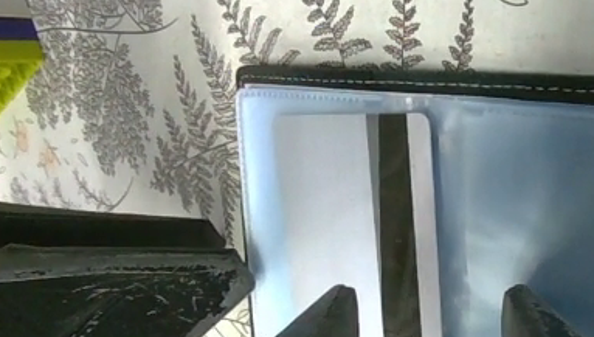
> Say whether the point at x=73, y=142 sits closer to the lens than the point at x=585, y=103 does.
no
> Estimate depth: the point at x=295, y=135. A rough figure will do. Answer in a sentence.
The point at x=295, y=135 sits 189 mm from the camera.
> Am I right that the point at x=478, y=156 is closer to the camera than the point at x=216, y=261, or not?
yes
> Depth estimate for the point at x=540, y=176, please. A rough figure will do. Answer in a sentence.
From the lens, the point at x=540, y=176 is about 135 mm away.
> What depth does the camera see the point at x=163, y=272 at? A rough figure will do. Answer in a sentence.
Measured from the camera, the point at x=163, y=272 is 192 mm away.
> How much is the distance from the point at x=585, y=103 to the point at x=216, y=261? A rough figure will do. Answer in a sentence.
In the real scene, the point at x=585, y=103 and the point at x=216, y=261 are separated by 115 mm, point to point.
